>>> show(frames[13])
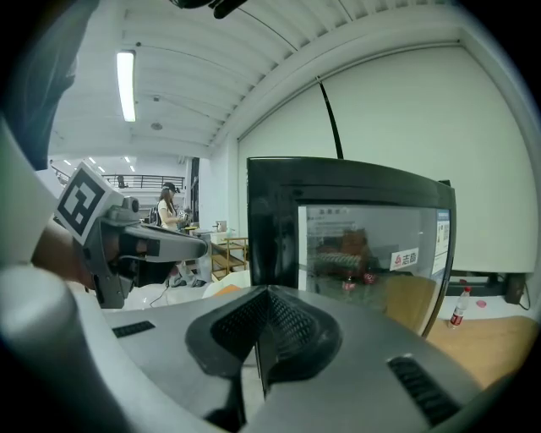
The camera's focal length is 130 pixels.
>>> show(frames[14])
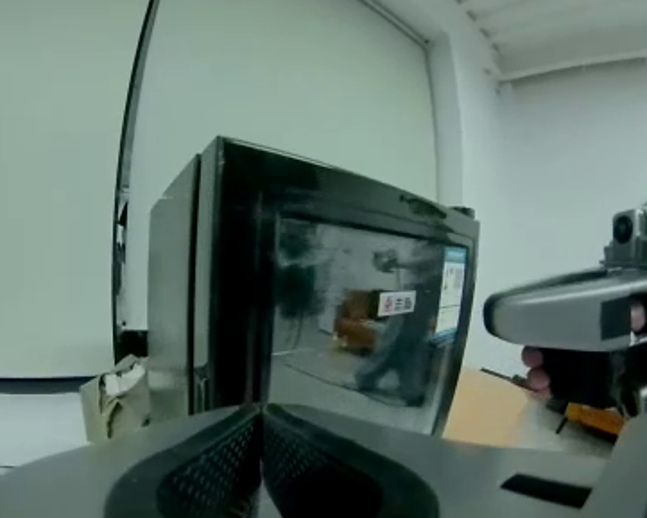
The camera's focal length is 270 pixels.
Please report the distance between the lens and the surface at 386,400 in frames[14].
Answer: 24.4 centimeters
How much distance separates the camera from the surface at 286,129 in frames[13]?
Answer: 134.8 centimeters
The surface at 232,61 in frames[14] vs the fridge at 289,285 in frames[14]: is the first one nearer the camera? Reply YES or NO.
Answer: NO
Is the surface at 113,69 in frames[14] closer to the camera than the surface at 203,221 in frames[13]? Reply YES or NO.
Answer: YES
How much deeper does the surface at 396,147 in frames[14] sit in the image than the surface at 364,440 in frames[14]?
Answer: 145.0 centimeters
